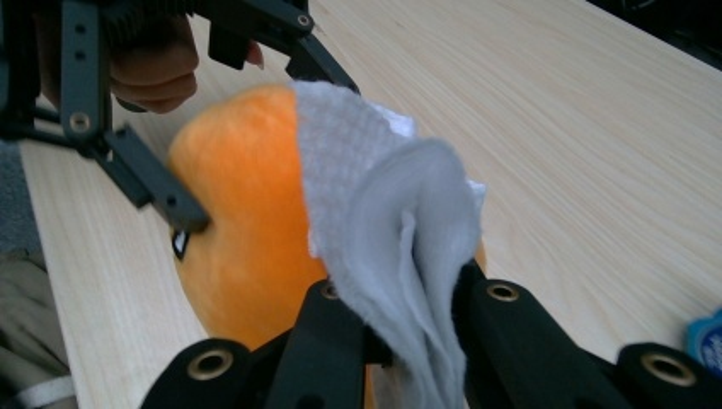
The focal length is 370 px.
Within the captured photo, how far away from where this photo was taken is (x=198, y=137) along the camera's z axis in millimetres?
131

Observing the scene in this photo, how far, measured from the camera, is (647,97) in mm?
348

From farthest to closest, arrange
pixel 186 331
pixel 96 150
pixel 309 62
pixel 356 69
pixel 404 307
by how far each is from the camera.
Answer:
pixel 356 69
pixel 186 331
pixel 309 62
pixel 96 150
pixel 404 307

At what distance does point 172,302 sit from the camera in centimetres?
19.8

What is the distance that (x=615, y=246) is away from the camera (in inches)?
9.59

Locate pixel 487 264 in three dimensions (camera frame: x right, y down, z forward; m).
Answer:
(0.078, 0.037, 0.228)

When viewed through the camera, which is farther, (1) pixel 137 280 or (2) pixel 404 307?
(1) pixel 137 280

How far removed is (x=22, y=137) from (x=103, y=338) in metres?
0.110

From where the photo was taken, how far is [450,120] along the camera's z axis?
30.6 centimetres

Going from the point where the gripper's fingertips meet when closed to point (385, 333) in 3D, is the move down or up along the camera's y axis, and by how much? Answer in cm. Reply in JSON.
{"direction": "down", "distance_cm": 1.7}

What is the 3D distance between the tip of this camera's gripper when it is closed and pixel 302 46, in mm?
94

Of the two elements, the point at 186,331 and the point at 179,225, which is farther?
the point at 186,331

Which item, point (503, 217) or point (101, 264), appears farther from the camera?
point (503, 217)

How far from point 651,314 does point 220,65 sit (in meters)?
0.367

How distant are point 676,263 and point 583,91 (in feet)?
0.591

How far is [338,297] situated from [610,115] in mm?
355

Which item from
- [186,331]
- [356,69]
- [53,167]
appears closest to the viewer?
[186,331]

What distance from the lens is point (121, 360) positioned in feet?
0.589

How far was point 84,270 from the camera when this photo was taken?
0.672ft

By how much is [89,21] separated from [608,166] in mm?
333

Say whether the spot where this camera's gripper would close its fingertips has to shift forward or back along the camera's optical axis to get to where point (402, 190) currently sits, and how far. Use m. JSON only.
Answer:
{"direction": "back", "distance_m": 0.037}

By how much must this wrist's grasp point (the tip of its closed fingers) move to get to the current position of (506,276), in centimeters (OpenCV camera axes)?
(8.0, 3.7, 11.1)

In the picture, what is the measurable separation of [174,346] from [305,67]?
5.95 inches

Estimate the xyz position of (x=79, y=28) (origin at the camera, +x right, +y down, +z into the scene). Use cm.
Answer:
(-9.7, -6.1, 12.7)

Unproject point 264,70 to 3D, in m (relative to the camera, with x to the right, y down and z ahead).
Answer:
(-0.085, -0.118, 0.326)

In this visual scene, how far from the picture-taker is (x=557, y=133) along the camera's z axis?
1.006ft

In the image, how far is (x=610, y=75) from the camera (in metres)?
0.365
